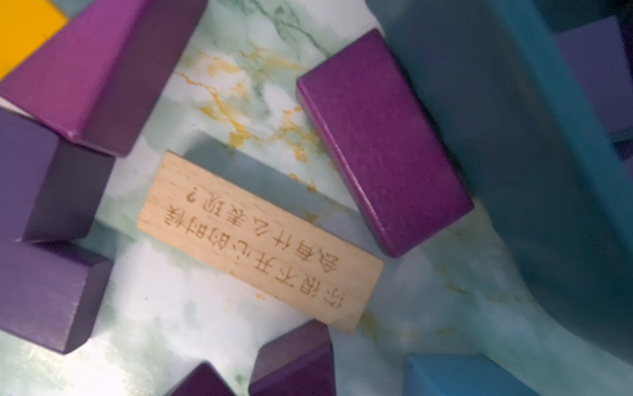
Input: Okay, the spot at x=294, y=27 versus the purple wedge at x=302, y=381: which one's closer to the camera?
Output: It's the purple wedge at x=302, y=381.
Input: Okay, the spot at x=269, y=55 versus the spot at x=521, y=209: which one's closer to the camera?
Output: It's the spot at x=521, y=209.
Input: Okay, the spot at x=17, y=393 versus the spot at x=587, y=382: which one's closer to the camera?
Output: It's the spot at x=17, y=393.
